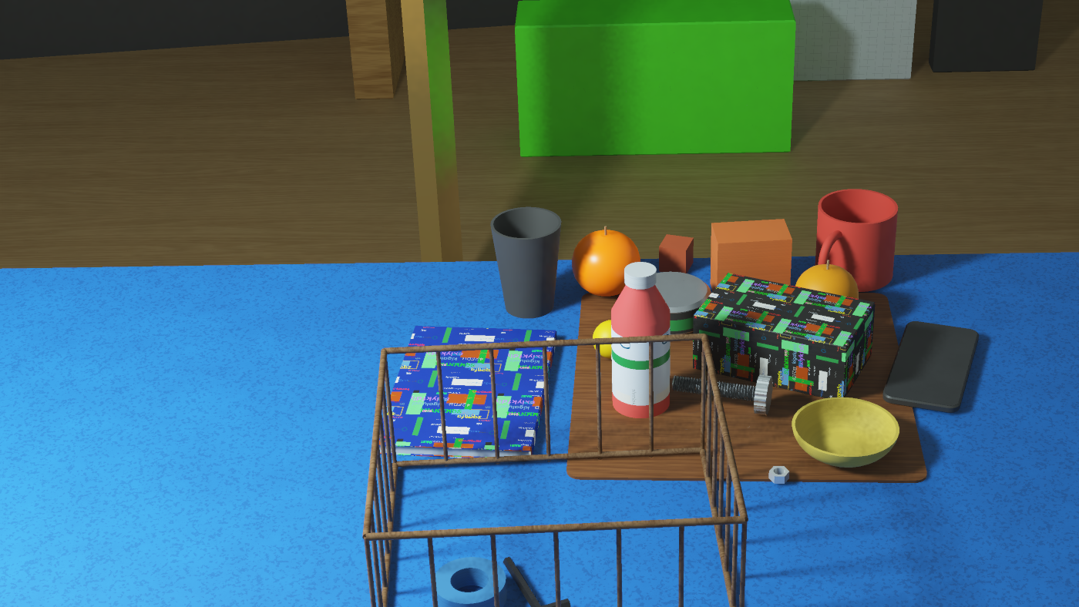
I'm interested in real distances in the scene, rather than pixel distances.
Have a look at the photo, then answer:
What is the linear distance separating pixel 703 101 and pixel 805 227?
0.442 m

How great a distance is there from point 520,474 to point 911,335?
0.453m

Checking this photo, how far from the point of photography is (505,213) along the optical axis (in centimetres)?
182.0

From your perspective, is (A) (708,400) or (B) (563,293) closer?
(A) (708,400)

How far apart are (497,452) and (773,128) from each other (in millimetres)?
2416

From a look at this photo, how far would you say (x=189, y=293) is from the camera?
1897 millimetres

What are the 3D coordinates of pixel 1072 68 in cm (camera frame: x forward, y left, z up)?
(426.9, -134.4, 59.4)

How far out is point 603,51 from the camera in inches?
148.97

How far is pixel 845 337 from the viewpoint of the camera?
5.380 feet

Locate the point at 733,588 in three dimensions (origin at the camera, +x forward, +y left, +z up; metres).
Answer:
(1.379, -0.158, -0.232)

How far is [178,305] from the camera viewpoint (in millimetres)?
1875

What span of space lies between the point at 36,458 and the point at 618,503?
0.563 meters

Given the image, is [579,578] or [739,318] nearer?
[579,578]

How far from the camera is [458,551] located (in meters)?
1.479

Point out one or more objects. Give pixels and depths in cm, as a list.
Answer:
- bottle (633,359): 161.2 cm
- block (751,250): 179.7 cm

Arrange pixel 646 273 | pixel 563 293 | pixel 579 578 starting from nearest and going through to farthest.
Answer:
pixel 579 578 → pixel 646 273 → pixel 563 293

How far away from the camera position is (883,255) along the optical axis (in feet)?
5.999

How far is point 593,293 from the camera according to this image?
6.031 ft
